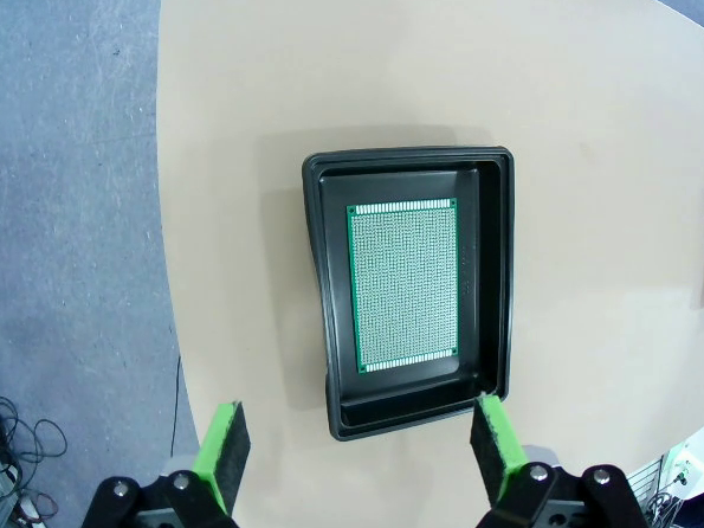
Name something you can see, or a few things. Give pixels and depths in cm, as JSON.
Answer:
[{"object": "pale green BCB", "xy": [404, 287], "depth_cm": 29.5}]

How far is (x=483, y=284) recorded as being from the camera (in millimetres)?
303

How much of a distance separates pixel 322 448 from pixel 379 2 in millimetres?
328

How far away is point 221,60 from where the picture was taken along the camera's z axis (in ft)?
0.784

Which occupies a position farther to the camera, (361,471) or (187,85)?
(361,471)

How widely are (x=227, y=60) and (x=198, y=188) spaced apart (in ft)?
0.273

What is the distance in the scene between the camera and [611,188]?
33.4cm

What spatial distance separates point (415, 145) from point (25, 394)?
55.56 inches

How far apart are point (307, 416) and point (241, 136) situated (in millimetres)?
199

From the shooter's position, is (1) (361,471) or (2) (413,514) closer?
(1) (361,471)

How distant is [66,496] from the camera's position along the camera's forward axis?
3.685 ft

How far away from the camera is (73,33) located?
88.4cm

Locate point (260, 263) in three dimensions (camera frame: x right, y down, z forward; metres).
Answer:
(-0.058, -0.001, 0.270)

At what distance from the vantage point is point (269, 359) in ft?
0.929

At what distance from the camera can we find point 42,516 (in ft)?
3.609

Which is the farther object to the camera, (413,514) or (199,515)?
(413,514)

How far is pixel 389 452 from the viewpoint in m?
0.324

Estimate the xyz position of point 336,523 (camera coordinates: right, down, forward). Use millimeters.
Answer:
(-14, 228, 327)
